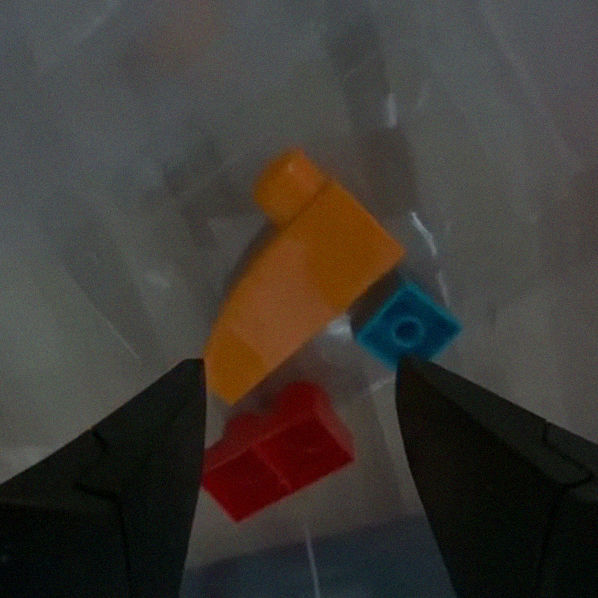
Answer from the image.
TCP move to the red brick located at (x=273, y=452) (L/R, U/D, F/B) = Left by 0.6 cm, down by 8.9 cm and forward by 9.8 cm.
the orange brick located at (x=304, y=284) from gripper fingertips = 10.0 cm.
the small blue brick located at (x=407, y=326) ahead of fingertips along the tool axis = 10.8 cm.
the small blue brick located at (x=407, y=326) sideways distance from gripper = Right by 4.9 cm.
